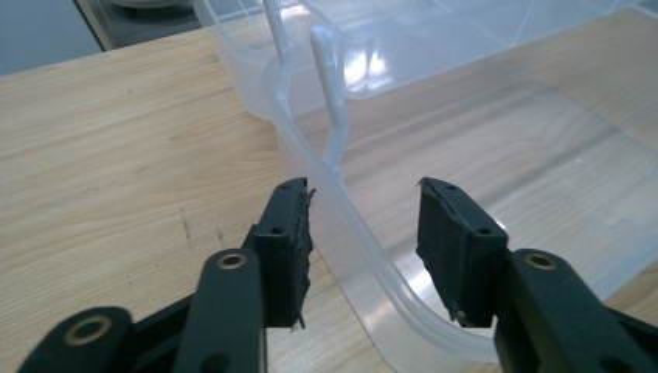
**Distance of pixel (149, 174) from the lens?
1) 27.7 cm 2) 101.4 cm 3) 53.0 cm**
1

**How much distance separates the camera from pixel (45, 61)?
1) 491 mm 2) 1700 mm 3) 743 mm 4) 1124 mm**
4

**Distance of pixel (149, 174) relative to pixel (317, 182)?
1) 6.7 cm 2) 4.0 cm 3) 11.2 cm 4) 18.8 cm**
4

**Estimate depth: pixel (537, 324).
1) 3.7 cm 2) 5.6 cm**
2

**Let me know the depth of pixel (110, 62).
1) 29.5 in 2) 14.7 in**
2

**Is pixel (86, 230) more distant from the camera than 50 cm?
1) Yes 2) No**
2

